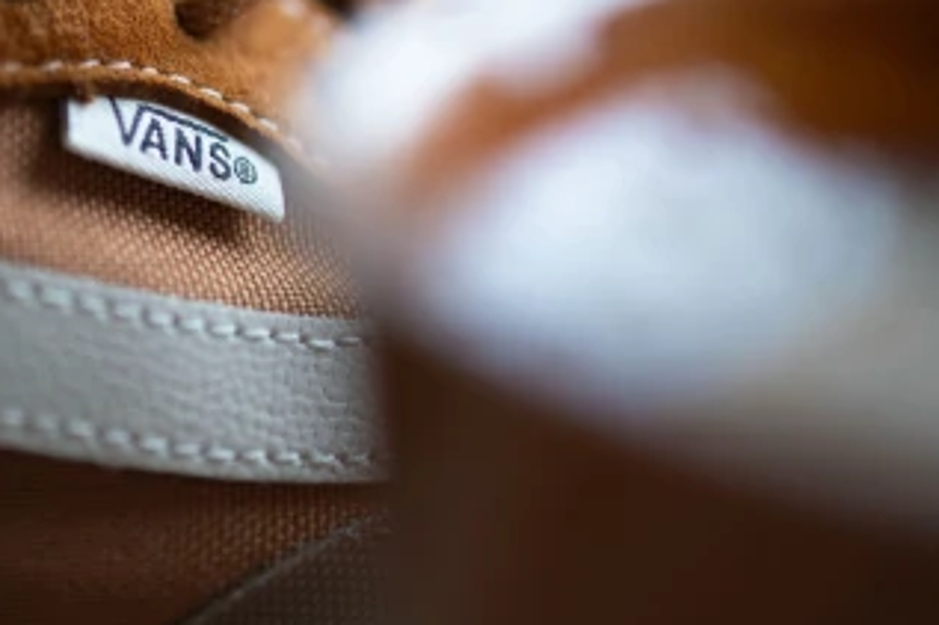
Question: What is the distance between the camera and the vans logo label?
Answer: Around 14.1 inches.

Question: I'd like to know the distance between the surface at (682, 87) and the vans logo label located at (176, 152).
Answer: Around 2.4 inches.

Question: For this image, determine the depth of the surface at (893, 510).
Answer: Around 9.8 inches.

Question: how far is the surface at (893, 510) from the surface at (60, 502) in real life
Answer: Around 4.6 inches.

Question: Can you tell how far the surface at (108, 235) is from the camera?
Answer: Around 13.9 inches.

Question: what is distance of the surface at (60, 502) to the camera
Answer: Around 13.7 inches.

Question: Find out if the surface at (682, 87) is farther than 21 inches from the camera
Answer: No.

